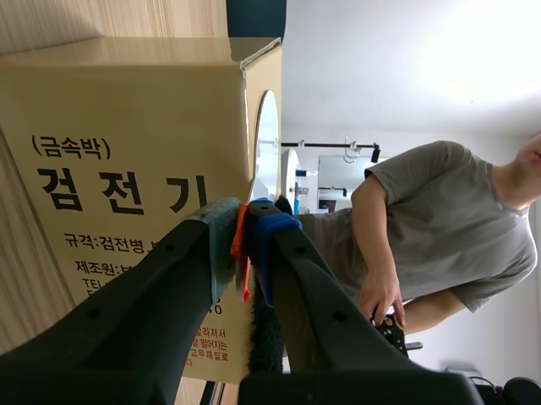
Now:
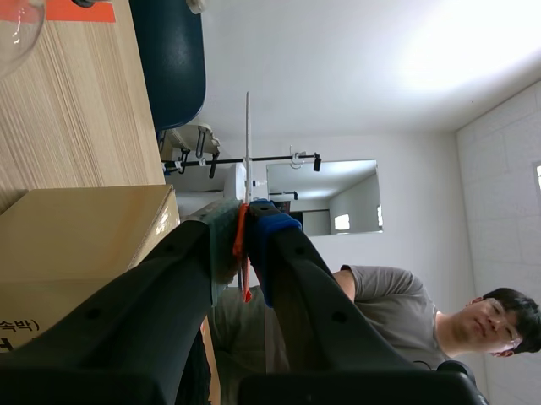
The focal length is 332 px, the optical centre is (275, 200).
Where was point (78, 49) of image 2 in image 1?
out of view
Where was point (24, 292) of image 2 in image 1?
[100, 71]
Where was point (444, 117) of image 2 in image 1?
[521, 118]
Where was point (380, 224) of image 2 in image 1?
hidden
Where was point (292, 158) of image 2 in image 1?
[349, 147]
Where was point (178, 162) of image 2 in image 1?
hidden
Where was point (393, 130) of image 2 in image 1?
[459, 129]
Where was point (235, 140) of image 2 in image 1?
[289, 128]
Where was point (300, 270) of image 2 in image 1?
on the gripper
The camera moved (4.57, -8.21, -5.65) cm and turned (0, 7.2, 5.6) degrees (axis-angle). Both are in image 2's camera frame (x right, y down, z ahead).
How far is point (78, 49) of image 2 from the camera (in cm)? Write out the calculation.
In image 1: out of view, so can't triangulate
Depth by eye ≈ 32.1 cm
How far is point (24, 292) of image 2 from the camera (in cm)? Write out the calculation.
In image 1: (100, 71)
Lens distortion: small
Without the rotation = (100, 71) rotated by (0, -7.2, -5.6) degrees = (29, 82)
Shift in y = 82 − 292 = -210 px
Pixels from centre = 82 − 200 = -118 px
Depth = (focal length × move down − pixels from centre × move ahead) / shift = (332 × (-8.21) − (-118) × (-5.65)) / (-210) = (-2725.72 − 666.7) / (-210) = -3392.42 / (-210) = 16.2 cm
